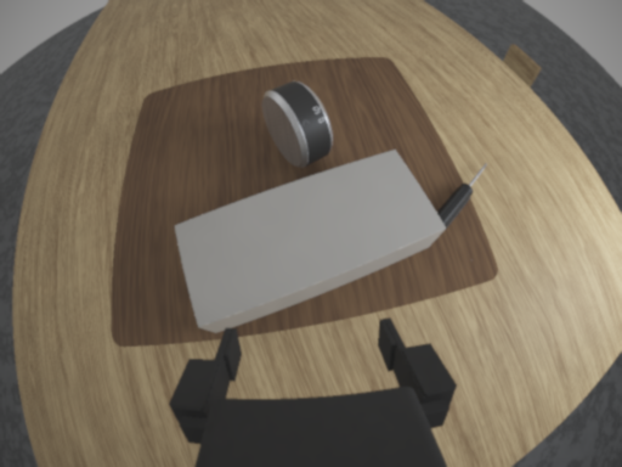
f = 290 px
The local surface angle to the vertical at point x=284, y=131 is 0°.
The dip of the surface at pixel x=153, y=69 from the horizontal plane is 0°.
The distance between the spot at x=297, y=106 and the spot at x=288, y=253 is 12.5cm.
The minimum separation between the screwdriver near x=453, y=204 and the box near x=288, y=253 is 1.3cm.
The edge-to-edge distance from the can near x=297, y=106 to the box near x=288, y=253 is 2.1cm.
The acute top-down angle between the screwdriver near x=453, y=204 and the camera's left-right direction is 43°.
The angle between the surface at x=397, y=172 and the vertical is 90°.
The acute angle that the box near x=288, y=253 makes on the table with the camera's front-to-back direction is 68°.
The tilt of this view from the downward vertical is 24°.
